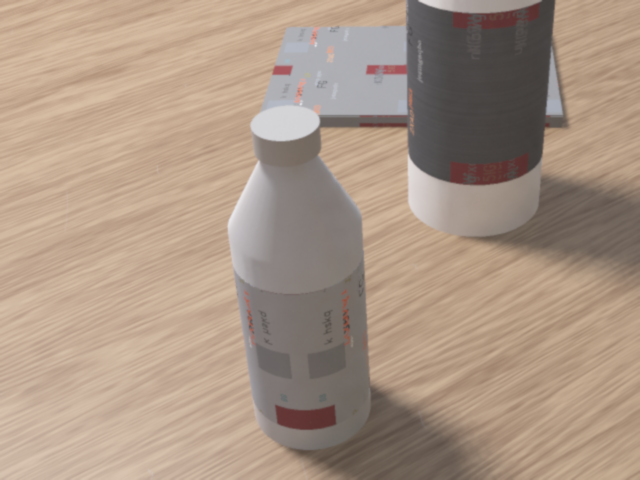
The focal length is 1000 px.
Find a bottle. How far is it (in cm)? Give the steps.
Pixel: (301, 287)
Edge pixels: (235, 281), (364, 274)
Apparent size = √((364 − 235)² + (281 − 274)²) = 129 px
Actual size ≈ 6.0 cm
Distance from the camera = focal length × actual size ÷ apparent size = 1000 × 6.0 ÷ 129 = 46.5 cm
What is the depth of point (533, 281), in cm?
60.6
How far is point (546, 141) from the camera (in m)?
0.732
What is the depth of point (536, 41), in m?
0.574
